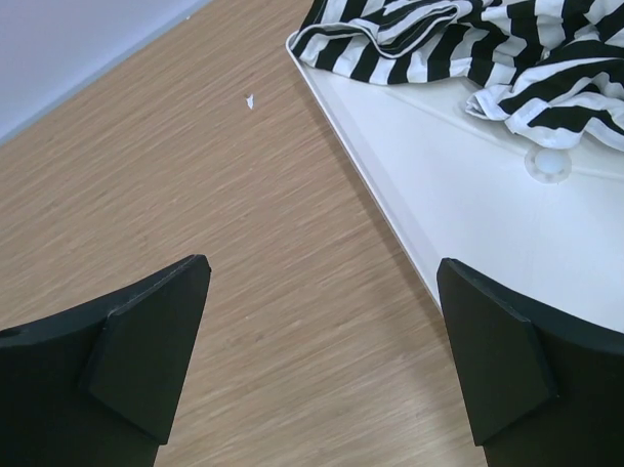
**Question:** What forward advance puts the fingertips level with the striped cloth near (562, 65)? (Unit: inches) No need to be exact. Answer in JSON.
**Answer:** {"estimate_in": 8}

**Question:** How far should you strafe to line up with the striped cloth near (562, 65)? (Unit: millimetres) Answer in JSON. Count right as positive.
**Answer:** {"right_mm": 175}

